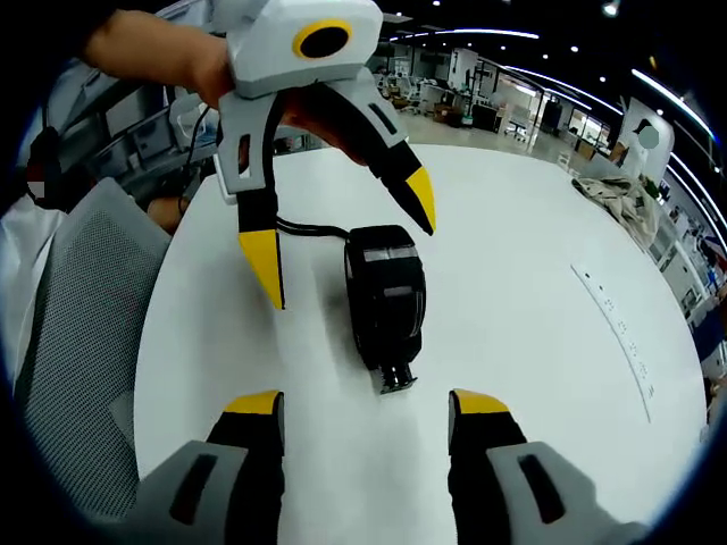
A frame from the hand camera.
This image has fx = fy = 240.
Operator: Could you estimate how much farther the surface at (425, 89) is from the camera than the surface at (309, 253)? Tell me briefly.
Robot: 326.6 cm, approximately.
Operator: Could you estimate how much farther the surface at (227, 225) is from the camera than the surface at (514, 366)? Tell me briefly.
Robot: 11.7 cm, approximately.
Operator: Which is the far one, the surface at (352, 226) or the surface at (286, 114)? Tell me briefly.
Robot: The surface at (352, 226).
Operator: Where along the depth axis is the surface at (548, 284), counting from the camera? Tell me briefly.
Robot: 24.2 cm from the camera.
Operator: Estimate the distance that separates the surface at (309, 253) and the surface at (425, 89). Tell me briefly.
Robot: About 509.8 cm, straight-line.
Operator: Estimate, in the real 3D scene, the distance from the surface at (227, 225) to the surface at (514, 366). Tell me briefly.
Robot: Roughly 38.2 cm.
